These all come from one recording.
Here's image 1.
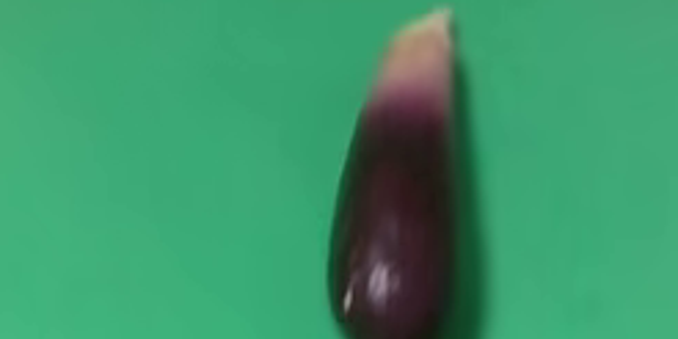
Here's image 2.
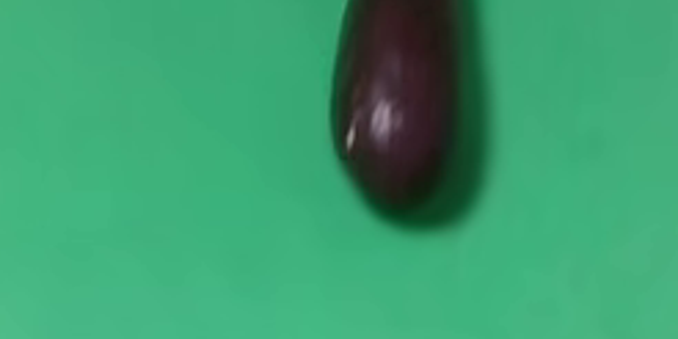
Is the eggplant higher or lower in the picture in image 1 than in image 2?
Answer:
lower
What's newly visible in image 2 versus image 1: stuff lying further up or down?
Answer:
down
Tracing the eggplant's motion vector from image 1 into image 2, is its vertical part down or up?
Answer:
up
